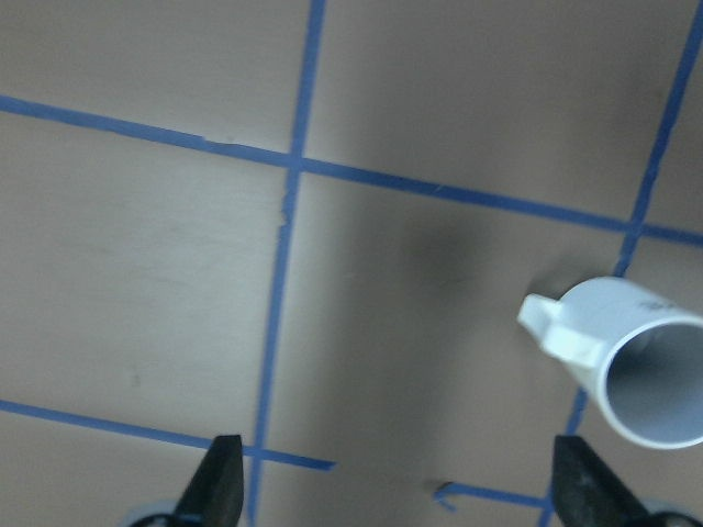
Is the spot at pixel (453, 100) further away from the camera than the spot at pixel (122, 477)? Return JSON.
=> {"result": false}
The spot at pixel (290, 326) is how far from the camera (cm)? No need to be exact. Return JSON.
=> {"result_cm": 39}
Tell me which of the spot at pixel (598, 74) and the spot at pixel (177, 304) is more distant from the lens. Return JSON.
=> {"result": "spot at pixel (177, 304)"}
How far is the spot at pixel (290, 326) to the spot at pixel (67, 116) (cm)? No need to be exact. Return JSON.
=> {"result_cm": 21}
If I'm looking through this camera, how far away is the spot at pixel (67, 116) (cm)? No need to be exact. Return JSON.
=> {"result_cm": 35}
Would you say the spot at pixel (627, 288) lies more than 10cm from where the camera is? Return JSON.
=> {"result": true}
